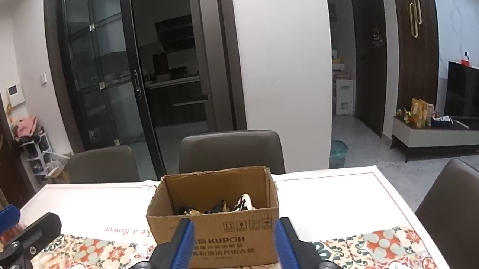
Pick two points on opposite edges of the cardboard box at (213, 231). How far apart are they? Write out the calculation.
Physical size ≈ 20.3 cm
Edges: (208, 171), (217, 267)
Apparent size = √((217 - 208)² + (267 - 171)²) = 96 px
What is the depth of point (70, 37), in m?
1.326
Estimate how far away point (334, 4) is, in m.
2.835
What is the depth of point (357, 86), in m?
3.057
